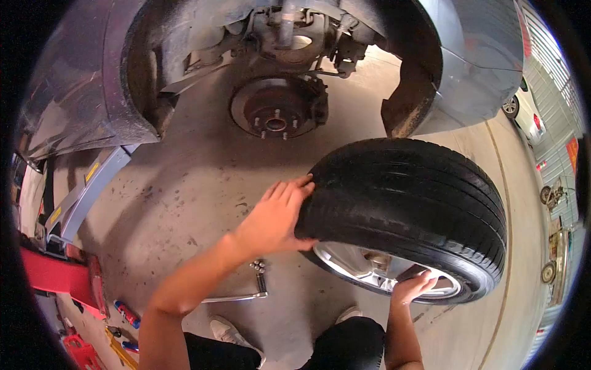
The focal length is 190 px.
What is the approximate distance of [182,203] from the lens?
746mm

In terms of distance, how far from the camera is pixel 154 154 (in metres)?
0.81

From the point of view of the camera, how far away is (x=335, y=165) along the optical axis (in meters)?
0.34

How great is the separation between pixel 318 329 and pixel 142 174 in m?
1.12

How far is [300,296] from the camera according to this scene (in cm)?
66.2

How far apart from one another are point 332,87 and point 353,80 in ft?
0.79

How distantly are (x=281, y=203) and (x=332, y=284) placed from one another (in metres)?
0.55

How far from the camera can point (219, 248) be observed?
0.976 ft

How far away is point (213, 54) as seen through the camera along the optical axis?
1.646 ft

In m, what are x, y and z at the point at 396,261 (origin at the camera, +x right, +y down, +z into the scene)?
(0.201, 0.156, 0.322)

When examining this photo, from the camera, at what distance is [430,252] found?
193mm

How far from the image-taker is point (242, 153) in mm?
898

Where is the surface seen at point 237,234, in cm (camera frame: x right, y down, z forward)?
(-10.0, 8.6, 30.9)

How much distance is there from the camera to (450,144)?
116.1 centimetres

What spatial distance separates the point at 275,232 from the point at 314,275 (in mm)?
498

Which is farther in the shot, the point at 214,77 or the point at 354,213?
the point at 214,77

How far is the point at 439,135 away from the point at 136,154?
2055 mm

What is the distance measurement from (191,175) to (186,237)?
28.9 cm

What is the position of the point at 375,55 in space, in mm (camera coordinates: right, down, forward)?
(838, -1378, 1547)
